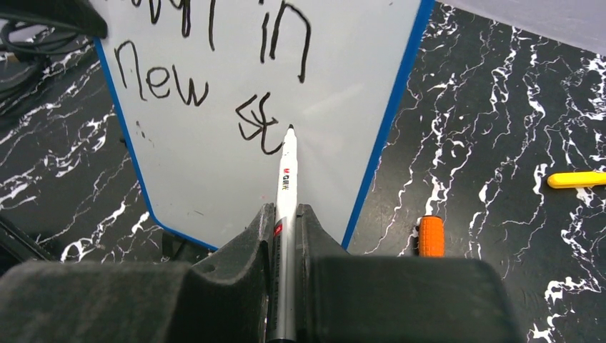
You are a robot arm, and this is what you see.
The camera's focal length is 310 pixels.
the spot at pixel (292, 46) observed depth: 16.8 cm
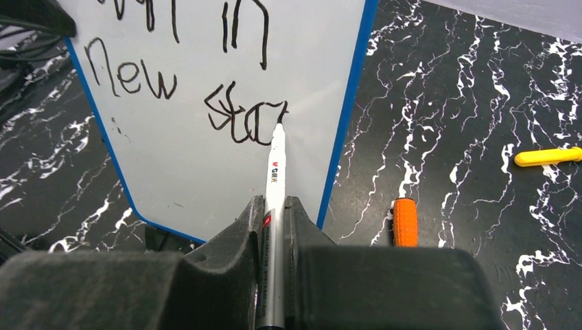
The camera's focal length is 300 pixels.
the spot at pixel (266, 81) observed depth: 18.2 cm
